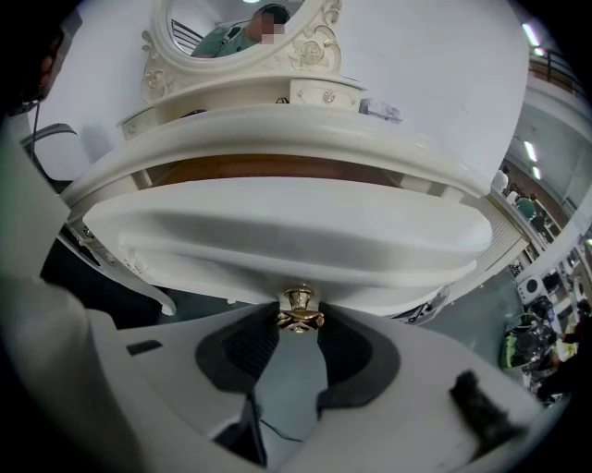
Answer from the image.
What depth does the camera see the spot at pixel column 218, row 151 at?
I'd say 99 mm.
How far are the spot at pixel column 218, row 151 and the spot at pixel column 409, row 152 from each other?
Roughly 151 mm in a straight line.
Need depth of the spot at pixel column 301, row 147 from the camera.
84 mm or so.
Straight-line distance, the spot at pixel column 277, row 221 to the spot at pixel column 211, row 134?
They're about 80 mm apart.
